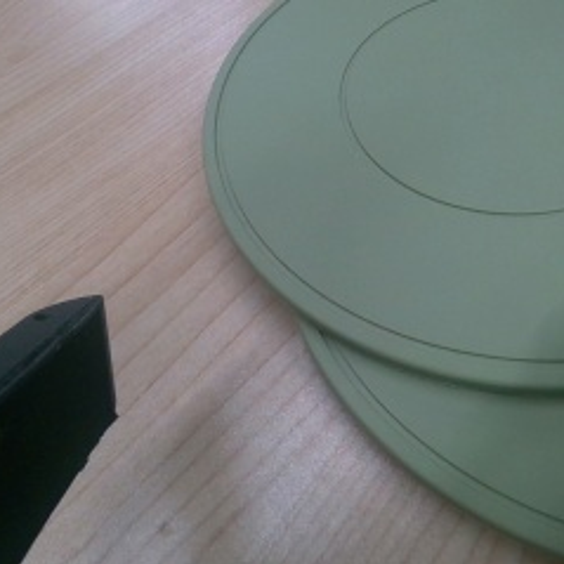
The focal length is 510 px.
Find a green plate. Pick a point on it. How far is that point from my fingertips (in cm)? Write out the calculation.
Where the fingertips would meet: pixel (343, 317), depth ~ 11.4 cm
Green plate: pixel (522, 454), depth ~ 8.6 cm
Ahead = object depth - fingertip depth = 8.6 - 11.4 = -2.8 cm
Right of the fingertips ~ 2.8 cm
Down from the fingertips ~ 2.1 cm
Total distance = sqrt(ahead**2 + right**2 + down**2) = sqrt((-2.8)**2 + 2.8**2 + 2.1**2) = 4.5 cm
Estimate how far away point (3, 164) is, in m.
0.168
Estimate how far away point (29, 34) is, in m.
0.201
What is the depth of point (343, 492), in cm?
10.7
